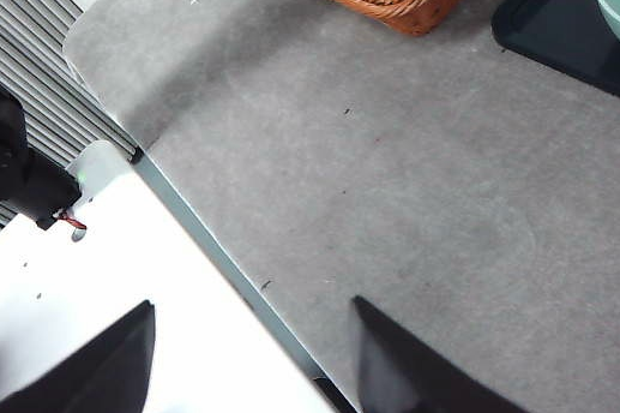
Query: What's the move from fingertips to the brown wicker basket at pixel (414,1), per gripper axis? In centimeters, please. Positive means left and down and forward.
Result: (-11.6, -5.4, +30.1)
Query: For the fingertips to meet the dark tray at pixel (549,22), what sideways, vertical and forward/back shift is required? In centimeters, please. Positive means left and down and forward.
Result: (-21.5, -4.0, +30.1)
